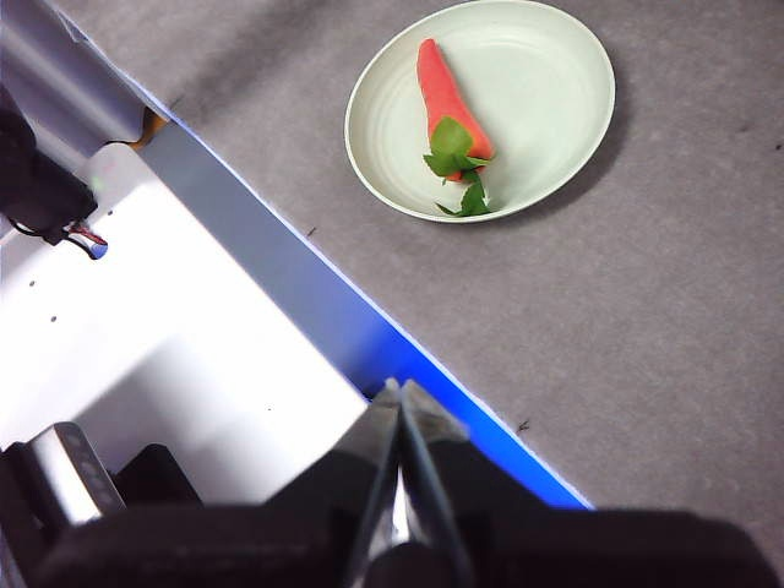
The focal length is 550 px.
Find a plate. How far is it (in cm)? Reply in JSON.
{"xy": [532, 70], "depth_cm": 43.3}
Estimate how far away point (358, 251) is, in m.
0.419
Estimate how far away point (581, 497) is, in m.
0.319
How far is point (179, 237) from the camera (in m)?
0.467
